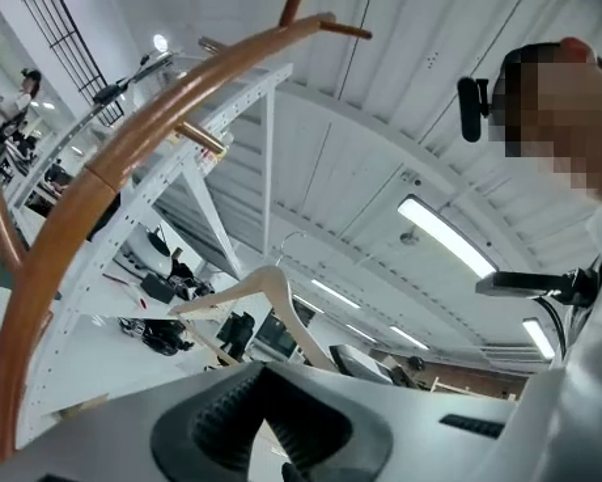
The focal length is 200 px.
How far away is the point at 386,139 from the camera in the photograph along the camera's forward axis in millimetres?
1358

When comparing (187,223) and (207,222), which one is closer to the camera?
(207,222)

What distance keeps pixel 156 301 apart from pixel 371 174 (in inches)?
77.36

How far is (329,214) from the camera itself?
2705 mm

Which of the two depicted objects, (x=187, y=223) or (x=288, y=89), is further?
(x=288, y=89)

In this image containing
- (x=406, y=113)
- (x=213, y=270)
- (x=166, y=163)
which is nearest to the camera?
(x=166, y=163)

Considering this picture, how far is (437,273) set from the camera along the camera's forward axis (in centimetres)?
243.5

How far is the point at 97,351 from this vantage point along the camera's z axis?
488 millimetres

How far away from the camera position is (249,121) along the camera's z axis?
30.37 inches

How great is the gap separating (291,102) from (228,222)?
1.192 m

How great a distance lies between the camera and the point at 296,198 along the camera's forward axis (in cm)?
275.6

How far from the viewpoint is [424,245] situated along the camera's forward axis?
221.6 cm

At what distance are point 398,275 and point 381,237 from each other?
89.2cm

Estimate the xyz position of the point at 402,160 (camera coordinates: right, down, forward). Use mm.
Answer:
(760, -604, 1421)

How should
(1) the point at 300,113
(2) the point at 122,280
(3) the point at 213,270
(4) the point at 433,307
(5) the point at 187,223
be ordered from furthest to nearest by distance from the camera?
(4) the point at 433,307 > (3) the point at 213,270 > (1) the point at 300,113 > (5) the point at 187,223 > (2) the point at 122,280

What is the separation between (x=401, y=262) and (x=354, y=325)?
2.312 m

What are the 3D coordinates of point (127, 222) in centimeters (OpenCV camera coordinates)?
(-36.1, -5.3, 32.4)

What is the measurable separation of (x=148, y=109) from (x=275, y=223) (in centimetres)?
333.0

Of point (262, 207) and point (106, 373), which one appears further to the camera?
point (262, 207)

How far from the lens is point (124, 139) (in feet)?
0.323

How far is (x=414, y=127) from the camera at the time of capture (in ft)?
4.359

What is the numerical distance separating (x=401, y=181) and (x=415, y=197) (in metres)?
0.361

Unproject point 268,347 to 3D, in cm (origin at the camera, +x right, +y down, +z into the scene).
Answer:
(-61.9, 223.6, 373.2)
